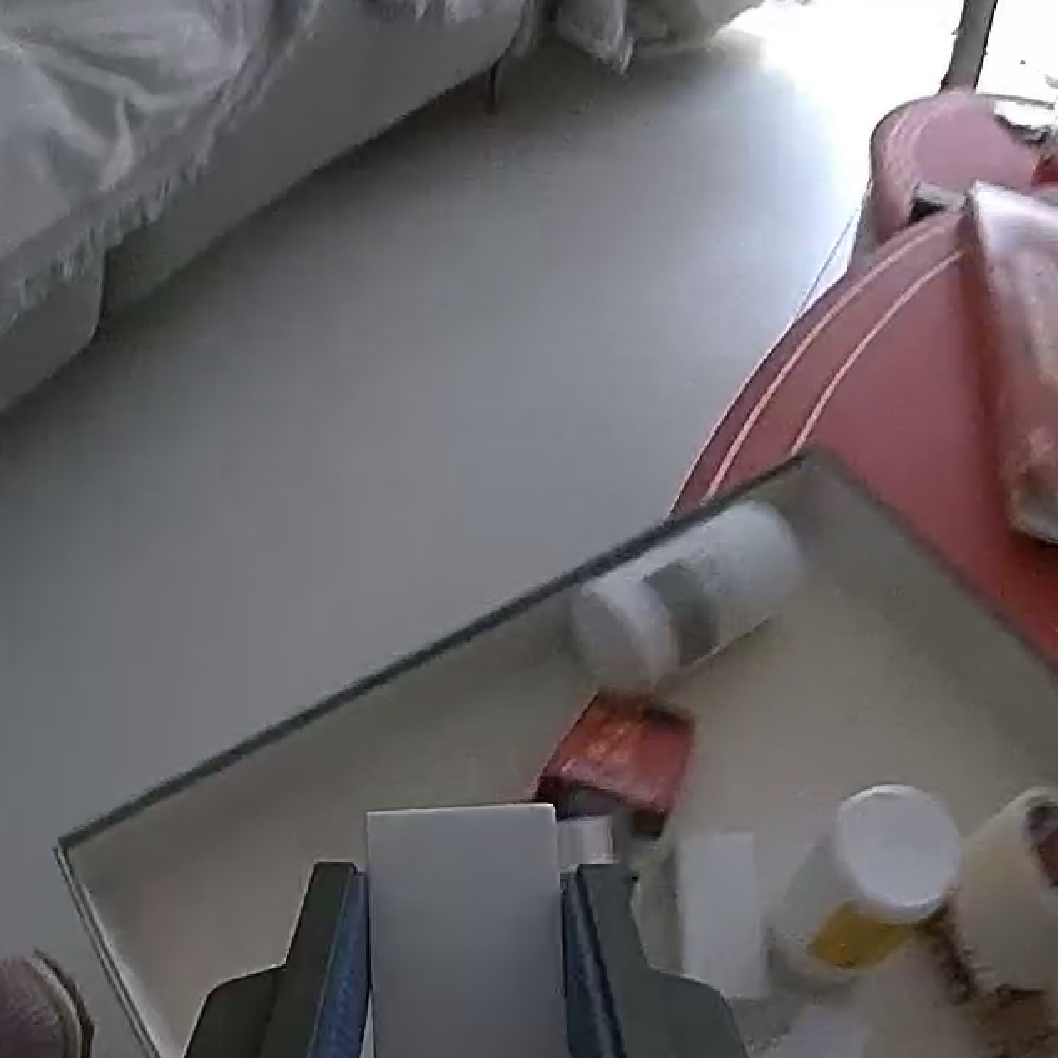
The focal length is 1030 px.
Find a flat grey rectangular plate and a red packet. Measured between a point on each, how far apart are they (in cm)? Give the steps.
Flat grey rectangular plate: at (463, 1037), depth ~ 11.2 cm
Red packet: at (622, 756), depth ~ 26.8 cm
Gap across the image ~ 4.5 cm
Depth gap = 26.8 - 11.2 = 15.6 cm
Distance = sqrt(gap across the image**2 + depth gap**2) = sqrt(4.5**2 + 15.6**2) = 16.2 cm
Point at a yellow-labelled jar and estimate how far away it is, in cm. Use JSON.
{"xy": [871, 869], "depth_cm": 21.5}
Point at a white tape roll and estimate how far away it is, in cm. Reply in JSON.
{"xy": [1057, 864], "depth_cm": 25.4}
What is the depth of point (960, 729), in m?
0.311
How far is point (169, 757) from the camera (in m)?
0.809
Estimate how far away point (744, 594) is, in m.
0.305
